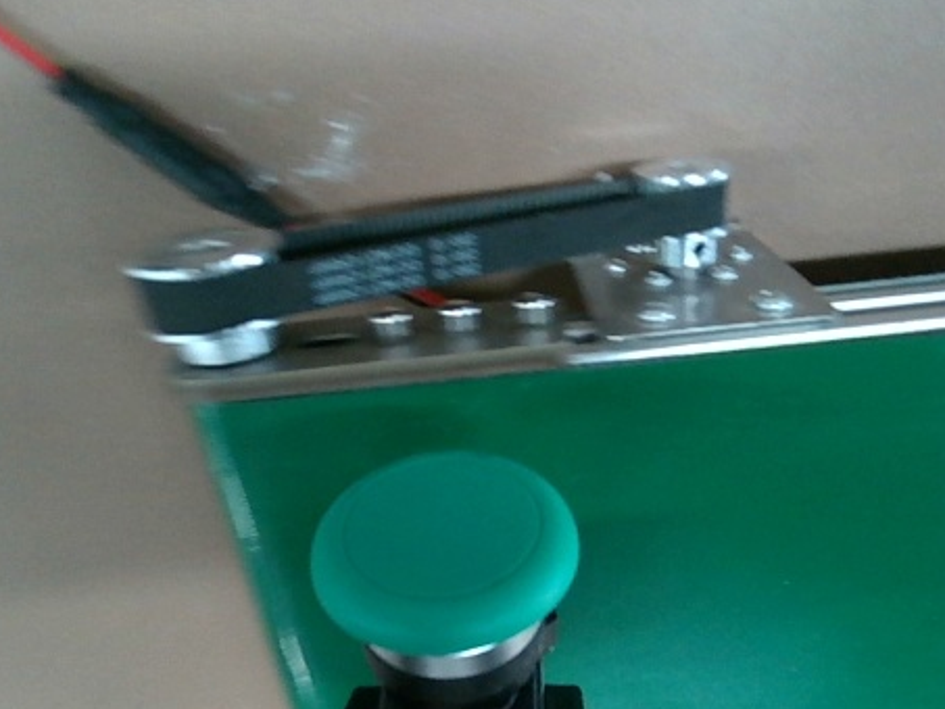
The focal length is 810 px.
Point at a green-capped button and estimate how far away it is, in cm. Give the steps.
Location: (449, 549)
Opposite edges: (313, 581), (573, 523)
Span in the image = sqrt((573 - 313)^2 + (581 - 523)^2) = 266 px
True span: about 4.0 cm
Distance from the camera = focal length * true span / span in the image = 810 * 4.0 / 266 = 12.2 cm
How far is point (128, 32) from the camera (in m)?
0.187
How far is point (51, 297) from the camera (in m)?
0.216
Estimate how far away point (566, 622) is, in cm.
19.1
